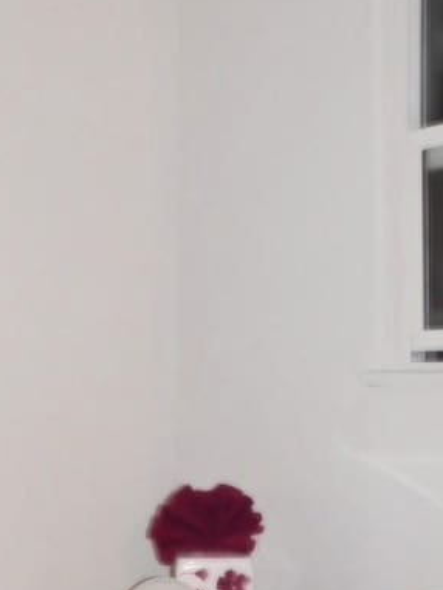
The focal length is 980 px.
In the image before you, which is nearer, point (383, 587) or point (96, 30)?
point (383, 587)

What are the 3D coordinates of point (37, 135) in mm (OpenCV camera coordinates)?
(-422, -364, 2290)

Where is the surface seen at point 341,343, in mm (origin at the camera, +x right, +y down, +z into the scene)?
(265, 108, 2175)

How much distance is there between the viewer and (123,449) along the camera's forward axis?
2406 millimetres

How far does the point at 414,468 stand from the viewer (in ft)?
6.59

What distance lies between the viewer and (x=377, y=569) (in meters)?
2.06

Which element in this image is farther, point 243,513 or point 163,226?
point 163,226

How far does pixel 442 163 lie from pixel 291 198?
0.36m

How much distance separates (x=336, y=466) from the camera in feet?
7.09

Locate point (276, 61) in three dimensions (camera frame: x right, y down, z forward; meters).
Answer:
(0.13, -0.55, 2.37)

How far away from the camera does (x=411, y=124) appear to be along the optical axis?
216cm

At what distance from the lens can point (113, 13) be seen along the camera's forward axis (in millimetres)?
2483

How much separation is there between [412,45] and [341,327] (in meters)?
0.62

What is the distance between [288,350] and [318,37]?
710 mm

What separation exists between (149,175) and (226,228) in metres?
0.26

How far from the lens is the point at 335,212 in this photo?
7.27ft

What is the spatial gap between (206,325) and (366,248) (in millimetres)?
517

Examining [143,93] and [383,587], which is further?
[143,93]

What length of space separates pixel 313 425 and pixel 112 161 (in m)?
0.82

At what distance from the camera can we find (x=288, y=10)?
235cm

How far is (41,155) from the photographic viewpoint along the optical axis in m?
2.29
